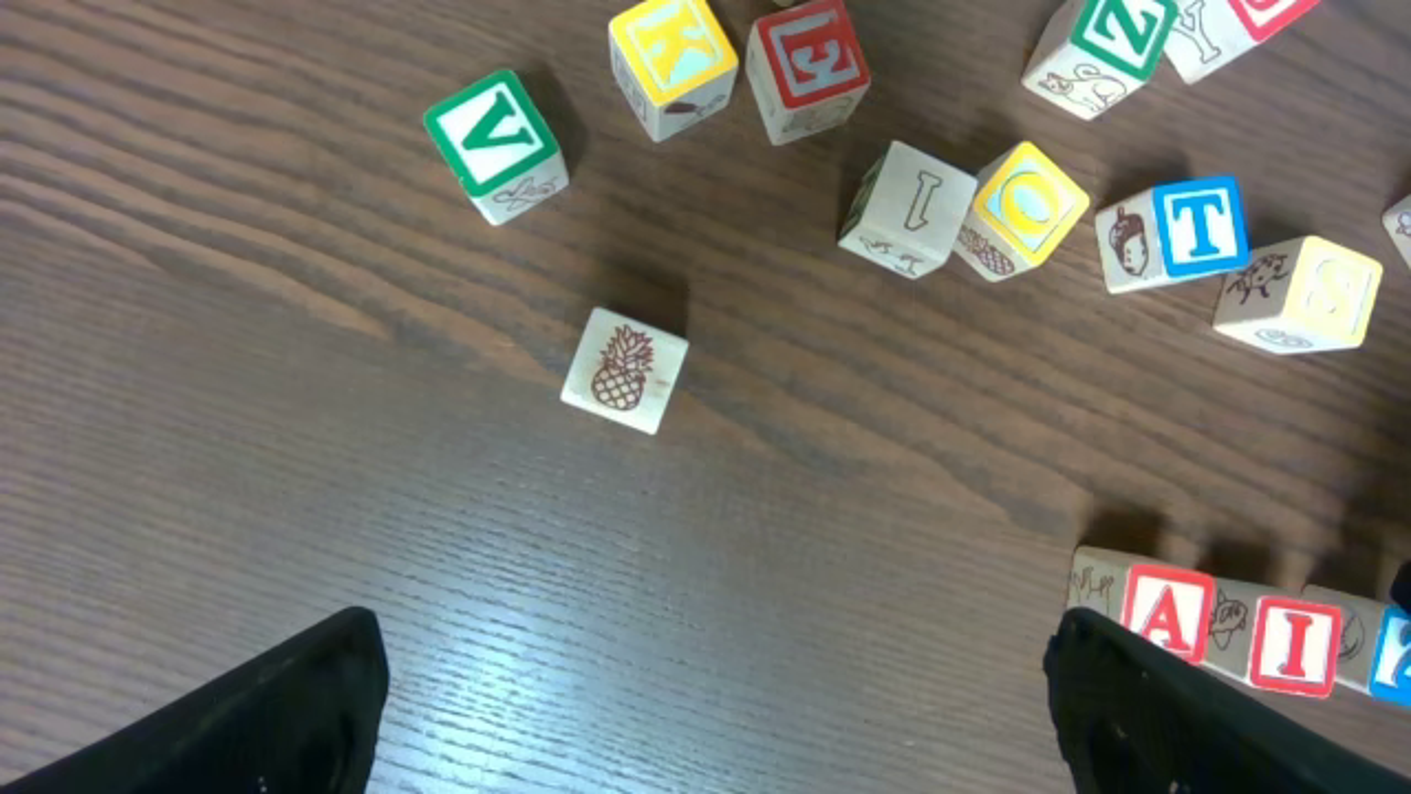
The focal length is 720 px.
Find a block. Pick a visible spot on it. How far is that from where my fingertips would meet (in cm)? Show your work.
Where the fingertips would meet: at (703, 651), depth ≈ 9.5 cm
Block: at (488, 129), depth ≈ 20.8 cm
Ahead = object depth − fingertip depth = 20.8 − 9.5 = 11.3 cm
Right of the fingertips ≈ -6.4 cm
Down from the fingertips ≈ -11.2 cm
Distance = √(ahead² + right² + down²) = √(11.3² + (-6.4)² + (-11.2)²) = 17.1 cm
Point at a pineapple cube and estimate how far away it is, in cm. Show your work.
Location: (629, 356)
Edges: (578, 353), (671, 388)
Span in the image = √((671 − 578)² + (388 − 353)²) = 99 px
Real span ≈ 2.9 cm
Distance from the camera = focal length × real span / span in the image = 720 × 2.9 / 99 = 21.1 cm
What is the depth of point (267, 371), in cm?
22.9
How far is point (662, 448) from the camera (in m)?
0.24
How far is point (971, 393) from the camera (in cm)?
25.1
